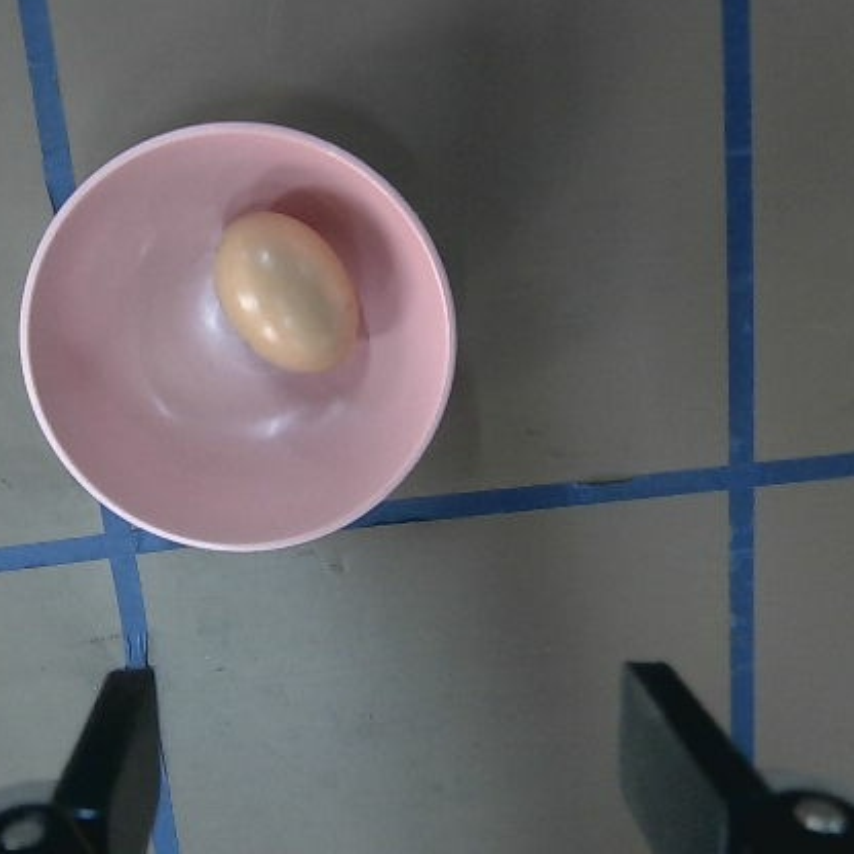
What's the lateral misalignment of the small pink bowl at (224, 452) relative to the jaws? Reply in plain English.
About 4.4 centimetres to the left, I think.
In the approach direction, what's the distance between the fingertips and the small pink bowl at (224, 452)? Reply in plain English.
Approx. 17.9 centimetres.
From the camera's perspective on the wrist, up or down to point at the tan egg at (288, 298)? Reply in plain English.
Go up.
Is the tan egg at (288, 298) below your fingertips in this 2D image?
No.
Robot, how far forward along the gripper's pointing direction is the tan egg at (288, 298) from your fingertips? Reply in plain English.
15.7 centimetres forward.
